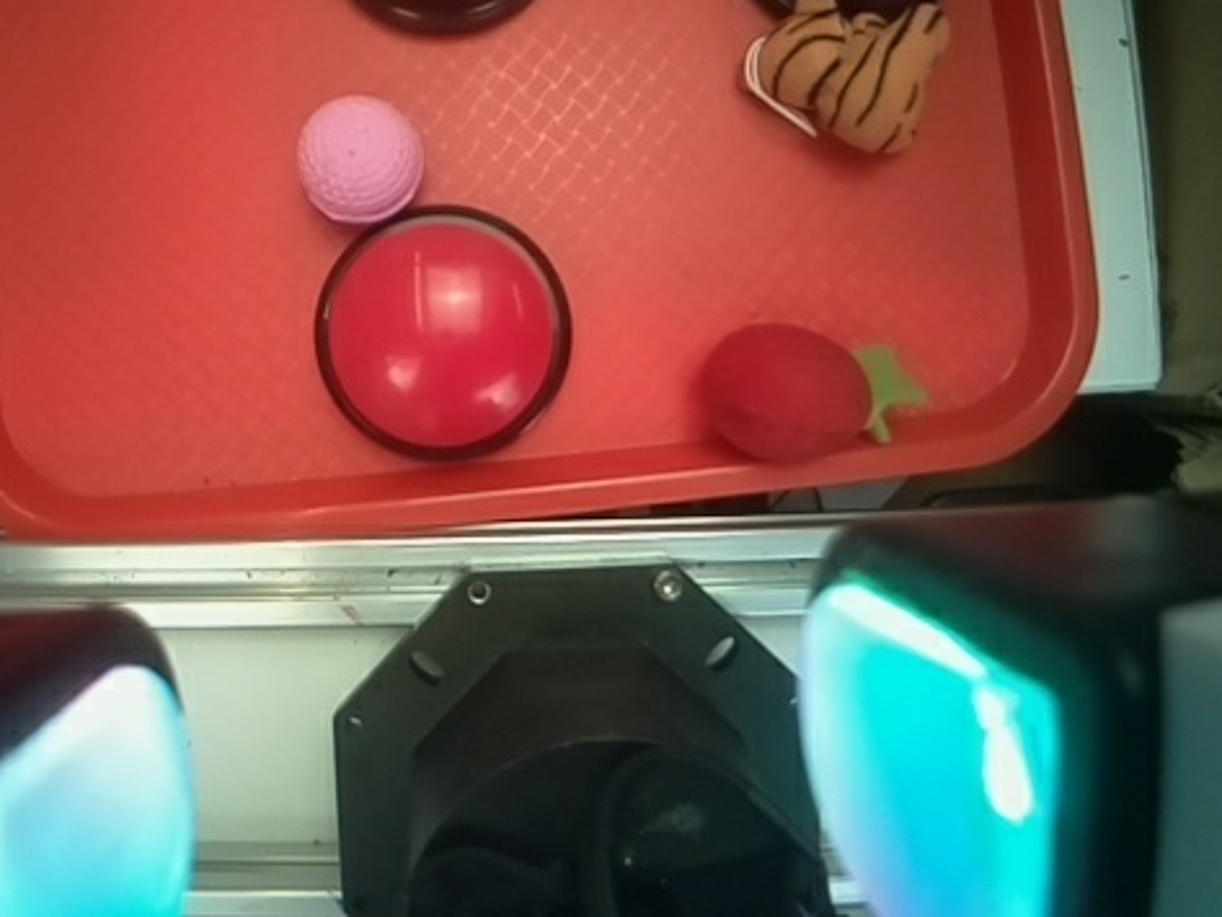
> Copying the photo's arrangement of the red strawberry-like toy and the red-topped button @ (443, 337) onto a shelf, which side would the red-topped button @ (443, 337) occupy, right or left?
left
> To switch this shot from landscape to portrait, suppose you rotate it a quarter turn to the left, counterclockwise. Would the striped orange plush then sit below or above the red-topped button @ (443, 337)?
above
> Starting at the middle of the photo, does the path to the striped orange plush head away from or towards the right border?
towards
> If you read the photo like a line of Hebrew text, does the red tray @ (112, 107) come after or before the middle?
after
